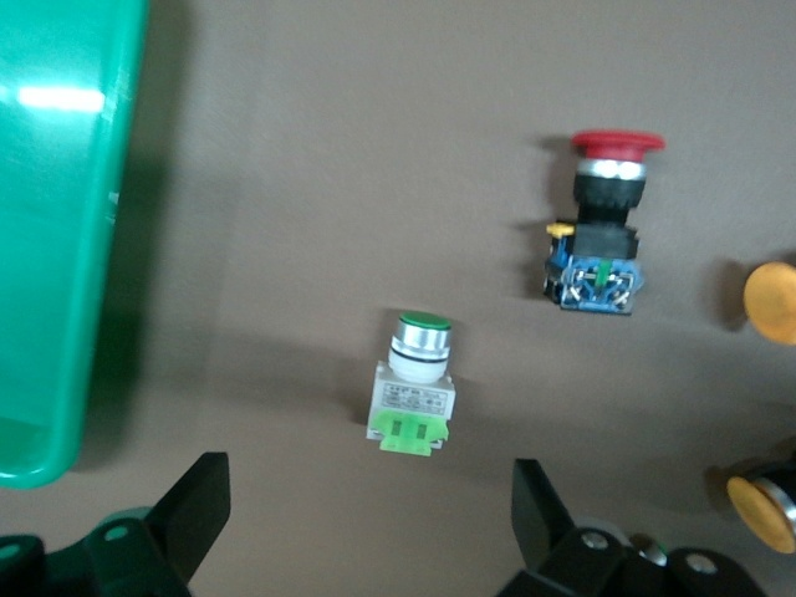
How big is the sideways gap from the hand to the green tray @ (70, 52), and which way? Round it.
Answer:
Left 5 inches.
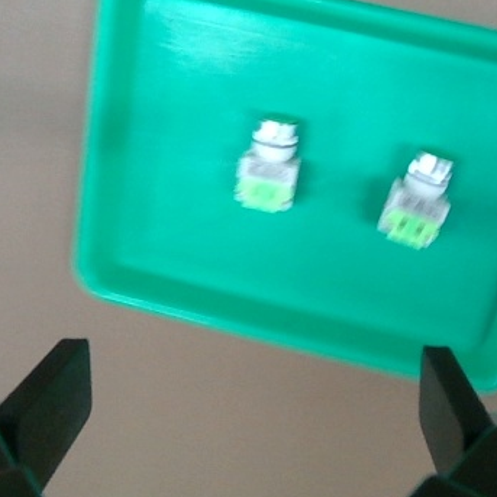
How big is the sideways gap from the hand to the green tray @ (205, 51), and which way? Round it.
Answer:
Left 2 inches.
